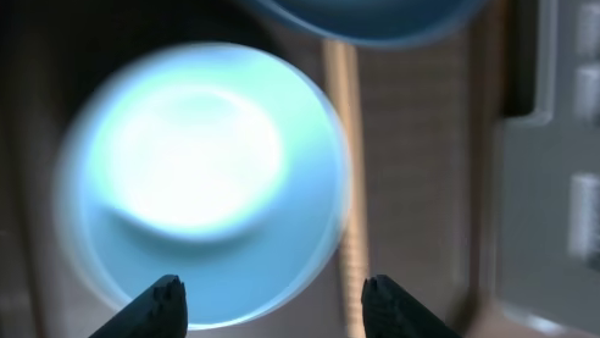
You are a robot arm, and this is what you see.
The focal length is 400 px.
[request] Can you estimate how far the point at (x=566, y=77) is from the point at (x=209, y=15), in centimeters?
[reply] My estimate is 23.5 centimeters.
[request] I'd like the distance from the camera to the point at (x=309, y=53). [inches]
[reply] 9.0 inches from the camera.
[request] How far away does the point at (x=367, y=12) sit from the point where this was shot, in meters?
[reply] Around 0.220 meters.
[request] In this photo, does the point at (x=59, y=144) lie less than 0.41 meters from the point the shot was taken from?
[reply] Yes
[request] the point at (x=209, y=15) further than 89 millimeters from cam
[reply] Yes
